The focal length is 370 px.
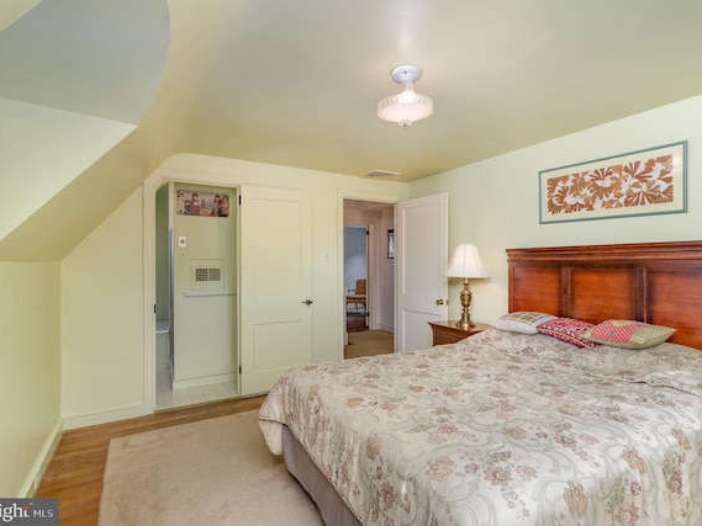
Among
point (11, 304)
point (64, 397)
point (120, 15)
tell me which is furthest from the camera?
point (64, 397)

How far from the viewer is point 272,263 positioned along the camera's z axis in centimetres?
383

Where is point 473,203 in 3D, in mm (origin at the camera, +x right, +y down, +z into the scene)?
(1258, -608, 3737)

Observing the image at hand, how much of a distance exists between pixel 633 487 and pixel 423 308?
9.53 ft

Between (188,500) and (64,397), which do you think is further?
(64,397)

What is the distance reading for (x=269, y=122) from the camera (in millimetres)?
2659

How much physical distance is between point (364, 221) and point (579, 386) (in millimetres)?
5708

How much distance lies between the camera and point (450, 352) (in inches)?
101

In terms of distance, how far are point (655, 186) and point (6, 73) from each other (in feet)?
11.3

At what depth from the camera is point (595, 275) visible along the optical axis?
2657 millimetres

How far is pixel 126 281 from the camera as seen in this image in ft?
10.6

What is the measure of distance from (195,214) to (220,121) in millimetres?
1691

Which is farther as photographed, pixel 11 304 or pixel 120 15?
pixel 11 304

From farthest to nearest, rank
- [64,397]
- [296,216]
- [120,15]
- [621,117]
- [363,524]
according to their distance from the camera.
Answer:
1. [296,216]
2. [64,397]
3. [621,117]
4. [363,524]
5. [120,15]

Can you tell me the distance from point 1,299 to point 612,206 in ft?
12.1

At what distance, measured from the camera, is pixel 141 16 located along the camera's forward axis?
1.19 metres

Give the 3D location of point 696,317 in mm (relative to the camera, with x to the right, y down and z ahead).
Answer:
(2094, 329, 2141)

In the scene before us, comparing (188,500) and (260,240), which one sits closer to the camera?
(188,500)

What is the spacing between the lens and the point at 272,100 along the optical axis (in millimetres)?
2293

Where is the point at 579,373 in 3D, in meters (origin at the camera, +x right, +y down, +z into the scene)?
(1.31, 0.64, 2.06)

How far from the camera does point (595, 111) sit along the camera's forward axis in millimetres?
2407

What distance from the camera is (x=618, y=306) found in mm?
2507

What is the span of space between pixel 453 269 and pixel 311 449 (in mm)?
2181
